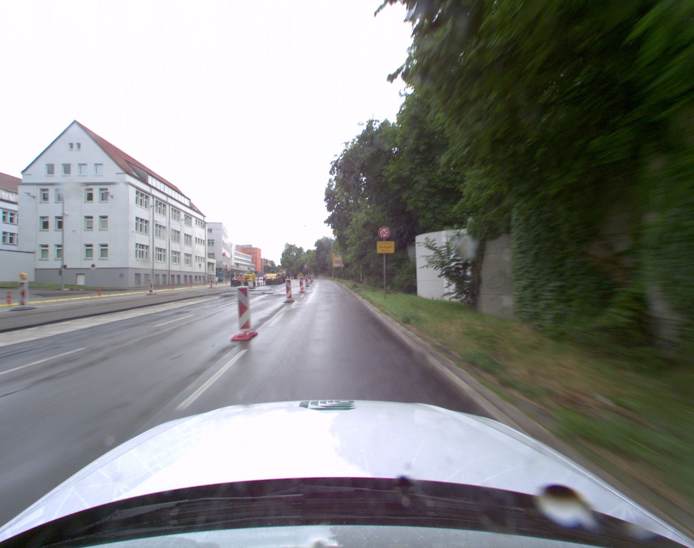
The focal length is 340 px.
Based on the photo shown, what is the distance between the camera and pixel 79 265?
4227 cm

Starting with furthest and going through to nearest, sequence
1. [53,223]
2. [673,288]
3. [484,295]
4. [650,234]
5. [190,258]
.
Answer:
[190,258]
[53,223]
[484,295]
[650,234]
[673,288]

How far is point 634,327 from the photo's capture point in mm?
5211

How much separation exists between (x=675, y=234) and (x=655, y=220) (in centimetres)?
67

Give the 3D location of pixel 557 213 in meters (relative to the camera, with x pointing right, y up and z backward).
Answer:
(4.97, 1.42, -8.45)

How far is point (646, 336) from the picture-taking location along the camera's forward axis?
5707 millimetres

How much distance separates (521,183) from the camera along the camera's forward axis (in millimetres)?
8777

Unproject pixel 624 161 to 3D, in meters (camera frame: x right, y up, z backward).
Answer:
(4.90, 1.97, -6.39)

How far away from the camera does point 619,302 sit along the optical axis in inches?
257

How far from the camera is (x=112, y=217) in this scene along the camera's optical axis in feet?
140

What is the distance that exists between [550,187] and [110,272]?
50.5 meters

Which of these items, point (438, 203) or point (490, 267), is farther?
point (438, 203)

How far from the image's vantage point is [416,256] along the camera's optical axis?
940 inches

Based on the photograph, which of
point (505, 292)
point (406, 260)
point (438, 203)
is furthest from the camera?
point (406, 260)

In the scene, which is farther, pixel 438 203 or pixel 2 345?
pixel 438 203

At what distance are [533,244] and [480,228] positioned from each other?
15.0 feet

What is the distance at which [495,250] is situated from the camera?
42.6 feet

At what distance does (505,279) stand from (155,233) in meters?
53.2

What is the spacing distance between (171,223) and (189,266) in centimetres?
1053

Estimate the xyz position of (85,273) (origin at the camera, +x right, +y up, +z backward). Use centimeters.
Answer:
(-3469, 2, -4232)

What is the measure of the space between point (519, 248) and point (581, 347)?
3.90 metres

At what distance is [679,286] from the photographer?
4.88 metres

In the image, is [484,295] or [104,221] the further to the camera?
[104,221]
